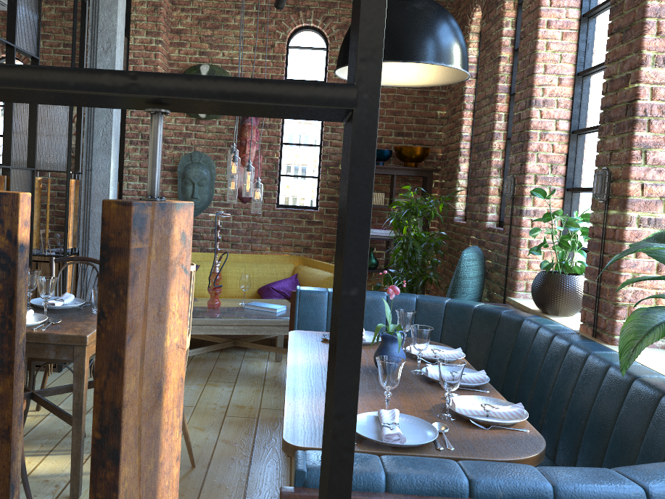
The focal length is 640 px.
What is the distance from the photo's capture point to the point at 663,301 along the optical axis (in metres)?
2.78

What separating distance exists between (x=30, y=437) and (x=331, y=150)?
3813 mm

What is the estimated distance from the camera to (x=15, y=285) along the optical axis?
0.28 meters

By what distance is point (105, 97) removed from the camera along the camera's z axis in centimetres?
27

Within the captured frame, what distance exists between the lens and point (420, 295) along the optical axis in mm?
3808

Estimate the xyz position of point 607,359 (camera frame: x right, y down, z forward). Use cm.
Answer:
(105, 42, 253)

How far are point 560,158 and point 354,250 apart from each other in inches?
155

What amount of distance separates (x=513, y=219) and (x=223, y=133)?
3119 mm

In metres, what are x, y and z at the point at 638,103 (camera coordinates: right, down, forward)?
(1.25, -0.60, 2.70)

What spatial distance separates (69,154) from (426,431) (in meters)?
3.37

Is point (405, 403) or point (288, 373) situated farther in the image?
point (288, 373)

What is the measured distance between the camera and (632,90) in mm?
2730

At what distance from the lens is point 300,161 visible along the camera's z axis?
6.29m

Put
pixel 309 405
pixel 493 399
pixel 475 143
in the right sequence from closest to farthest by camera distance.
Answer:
pixel 309 405, pixel 493 399, pixel 475 143

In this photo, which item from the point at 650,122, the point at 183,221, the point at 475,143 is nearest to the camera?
the point at 183,221

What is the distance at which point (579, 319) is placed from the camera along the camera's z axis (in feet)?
11.1

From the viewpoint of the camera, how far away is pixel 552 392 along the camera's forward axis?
9.20 ft

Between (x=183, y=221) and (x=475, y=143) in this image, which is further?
(x=475, y=143)

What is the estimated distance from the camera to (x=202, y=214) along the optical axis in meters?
6.15

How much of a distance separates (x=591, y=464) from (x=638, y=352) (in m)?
0.57

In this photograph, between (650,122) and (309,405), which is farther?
(650,122)

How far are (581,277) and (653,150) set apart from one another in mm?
898

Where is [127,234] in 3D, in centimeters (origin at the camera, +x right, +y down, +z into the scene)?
(-8, -1, 26)
